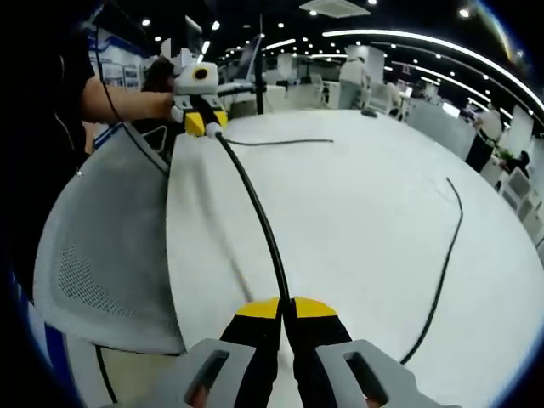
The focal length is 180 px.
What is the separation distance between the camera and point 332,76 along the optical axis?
446.4cm

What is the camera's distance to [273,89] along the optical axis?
1790mm

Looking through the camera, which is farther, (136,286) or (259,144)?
(259,144)

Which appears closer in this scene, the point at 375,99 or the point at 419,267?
the point at 419,267

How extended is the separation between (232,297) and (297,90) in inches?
228.84

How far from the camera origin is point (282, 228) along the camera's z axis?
9.86 inches

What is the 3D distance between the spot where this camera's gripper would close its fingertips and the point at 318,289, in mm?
76

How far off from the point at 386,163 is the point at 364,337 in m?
0.411

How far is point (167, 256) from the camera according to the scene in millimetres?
212

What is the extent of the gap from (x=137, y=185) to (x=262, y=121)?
1.703ft

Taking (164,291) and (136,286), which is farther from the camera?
(164,291)

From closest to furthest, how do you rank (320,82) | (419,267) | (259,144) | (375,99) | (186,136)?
(419,267) < (259,144) < (186,136) < (375,99) < (320,82)

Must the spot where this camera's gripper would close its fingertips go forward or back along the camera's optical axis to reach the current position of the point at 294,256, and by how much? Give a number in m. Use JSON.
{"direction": "forward", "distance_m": 0.092}

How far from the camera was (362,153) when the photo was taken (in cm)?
43.2

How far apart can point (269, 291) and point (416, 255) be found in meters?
0.217

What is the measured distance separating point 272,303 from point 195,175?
344 millimetres

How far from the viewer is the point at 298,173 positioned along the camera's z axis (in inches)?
13.83

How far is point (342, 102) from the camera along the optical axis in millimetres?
3454

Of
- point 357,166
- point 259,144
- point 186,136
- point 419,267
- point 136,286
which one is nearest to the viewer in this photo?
point 136,286

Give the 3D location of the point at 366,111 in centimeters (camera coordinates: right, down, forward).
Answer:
(48.8, -55.2, 80.5)

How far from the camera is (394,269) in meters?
0.194

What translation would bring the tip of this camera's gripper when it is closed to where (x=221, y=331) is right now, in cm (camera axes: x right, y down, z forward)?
(-6.3, 6.3, 2.2)

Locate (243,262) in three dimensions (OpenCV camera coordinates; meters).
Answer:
(-0.043, 0.063, 0.211)

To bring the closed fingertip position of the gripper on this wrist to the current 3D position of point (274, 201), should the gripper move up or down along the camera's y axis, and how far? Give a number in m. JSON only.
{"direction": "up", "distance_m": 0.078}

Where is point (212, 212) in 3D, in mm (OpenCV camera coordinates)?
(-105, 3, 274)

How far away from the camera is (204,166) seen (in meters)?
0.386

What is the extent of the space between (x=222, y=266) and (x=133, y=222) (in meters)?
0.167
